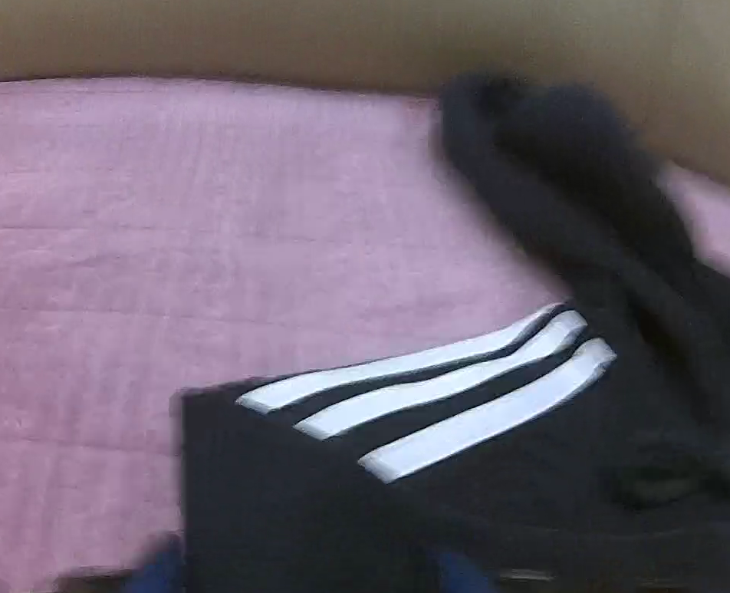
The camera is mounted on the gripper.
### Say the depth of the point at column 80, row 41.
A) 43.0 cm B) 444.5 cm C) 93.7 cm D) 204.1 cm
A

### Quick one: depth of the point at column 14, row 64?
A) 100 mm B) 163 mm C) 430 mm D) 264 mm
C

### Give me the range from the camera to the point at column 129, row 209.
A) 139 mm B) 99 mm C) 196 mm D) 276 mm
D

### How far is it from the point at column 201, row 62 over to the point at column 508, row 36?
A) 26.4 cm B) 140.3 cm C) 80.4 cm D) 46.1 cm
A

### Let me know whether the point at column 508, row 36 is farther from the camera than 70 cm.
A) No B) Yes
A

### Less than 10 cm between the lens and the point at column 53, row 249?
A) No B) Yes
A

